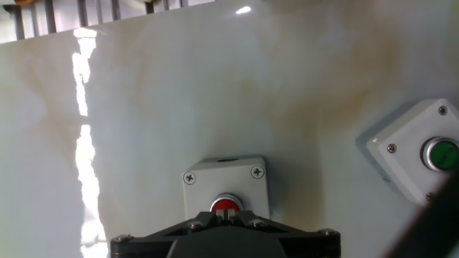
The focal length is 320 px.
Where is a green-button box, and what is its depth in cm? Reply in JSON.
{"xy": [423, 158], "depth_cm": 26.8}
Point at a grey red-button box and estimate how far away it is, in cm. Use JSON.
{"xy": [225, 188], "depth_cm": 27.6}
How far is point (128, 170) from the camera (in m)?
0.371
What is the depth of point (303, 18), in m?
0.351
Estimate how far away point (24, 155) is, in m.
0.383
